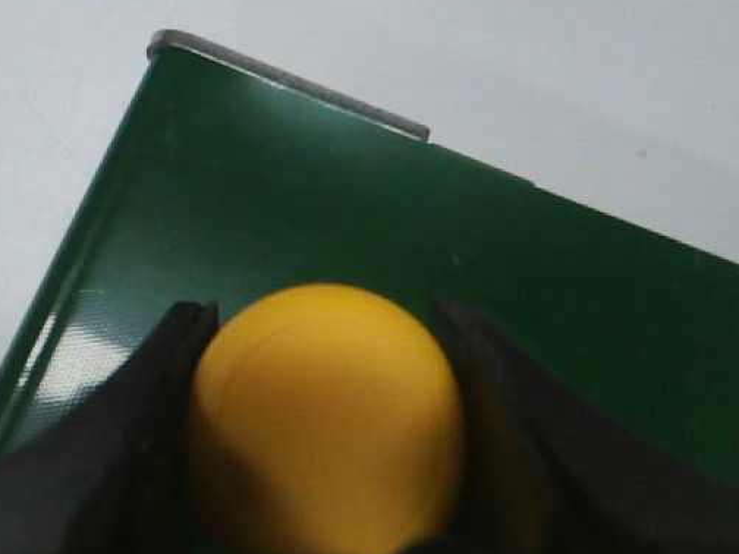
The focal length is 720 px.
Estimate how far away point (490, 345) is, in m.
0.104
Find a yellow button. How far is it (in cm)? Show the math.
Location: (326, 437)
Edges: (189, 427), (462, 427)
Size in pixels = 462 − 189 = 273 px
Actual size ≈ 3.8 cm
Depth = focal length × actual size ÷ size in pixels = 720 × 3.8 ÷ 273 = 10.0 cm
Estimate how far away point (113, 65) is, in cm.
26.3
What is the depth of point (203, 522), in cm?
9.9
